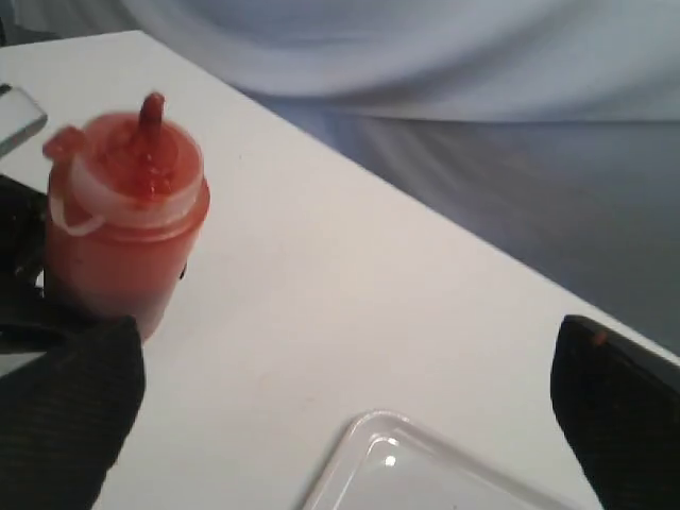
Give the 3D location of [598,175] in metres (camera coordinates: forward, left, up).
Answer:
(1.022, -0.501, 0.114)

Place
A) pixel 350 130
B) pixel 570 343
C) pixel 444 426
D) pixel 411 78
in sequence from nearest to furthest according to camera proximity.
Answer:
pixel 570 343, pixel 444 426, pixel 411 78, pixel 350 130

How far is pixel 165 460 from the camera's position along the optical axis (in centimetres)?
36.5

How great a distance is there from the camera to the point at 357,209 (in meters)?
0.631

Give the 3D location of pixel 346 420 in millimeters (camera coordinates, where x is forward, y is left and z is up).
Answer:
(409, -6, -144)

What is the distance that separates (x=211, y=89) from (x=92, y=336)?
2.504 feet

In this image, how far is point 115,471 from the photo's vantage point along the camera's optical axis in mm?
355

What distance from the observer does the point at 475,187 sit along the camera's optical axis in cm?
118.7

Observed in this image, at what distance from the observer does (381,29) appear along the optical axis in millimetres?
1169

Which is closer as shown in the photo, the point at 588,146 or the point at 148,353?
the point at 148,353

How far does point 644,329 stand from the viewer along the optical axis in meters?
1.076

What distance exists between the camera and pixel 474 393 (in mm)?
449

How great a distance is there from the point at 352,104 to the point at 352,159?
15.7cm

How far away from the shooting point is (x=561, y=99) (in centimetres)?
101.1

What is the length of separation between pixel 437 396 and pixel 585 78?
30.48 inches

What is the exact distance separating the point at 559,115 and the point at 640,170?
0.178 metres

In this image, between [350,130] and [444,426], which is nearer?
[444,426]

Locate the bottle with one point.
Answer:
(129, 223)
